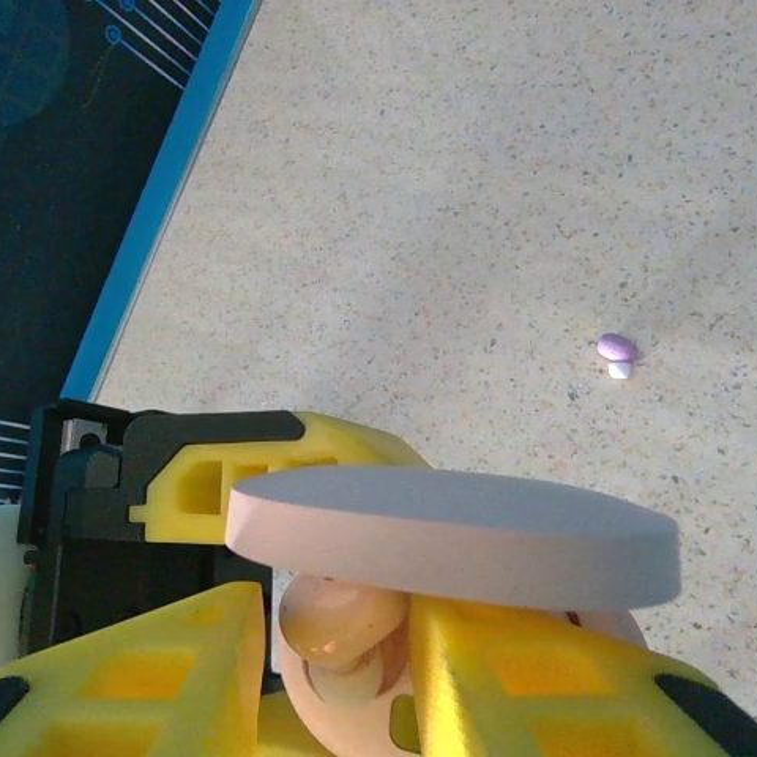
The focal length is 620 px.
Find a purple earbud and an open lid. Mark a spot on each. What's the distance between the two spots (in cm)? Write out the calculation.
Purple earbud: at (615, 346), depth ≈ 35.2 cm
Open lid: at (451, 535), depth ≈ 6.5 cm
Offset in the image plane ≈ 15.7 cm
Depth offset = 35.2 − 6.5 = 28.7 cm
Total distance = √(offset in the image plane² + depth offset²) = √(15.7² + 28.7²) = 32.7 cm
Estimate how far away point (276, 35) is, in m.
0.62
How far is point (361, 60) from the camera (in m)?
0.54
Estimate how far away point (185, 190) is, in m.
0.65
